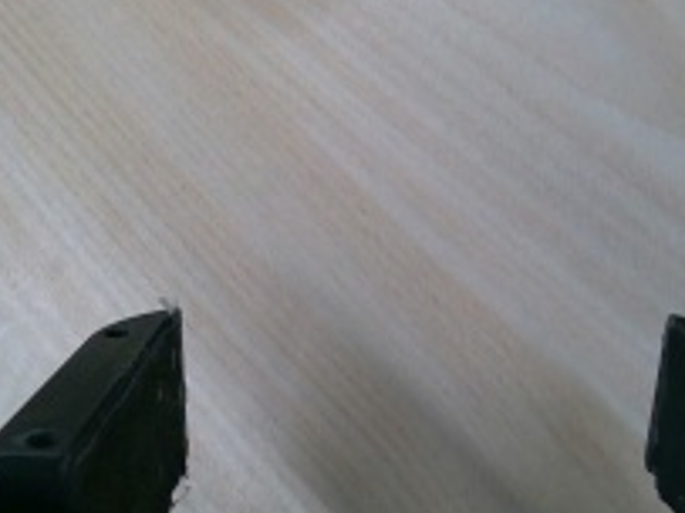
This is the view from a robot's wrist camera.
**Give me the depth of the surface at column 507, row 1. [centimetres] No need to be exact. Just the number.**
14

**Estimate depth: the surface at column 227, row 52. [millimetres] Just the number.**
147

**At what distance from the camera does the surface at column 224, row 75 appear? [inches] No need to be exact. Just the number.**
6

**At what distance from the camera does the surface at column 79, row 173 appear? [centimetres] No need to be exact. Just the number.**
15

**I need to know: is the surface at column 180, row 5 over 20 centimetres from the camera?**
nope

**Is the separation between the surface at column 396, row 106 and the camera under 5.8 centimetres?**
nope

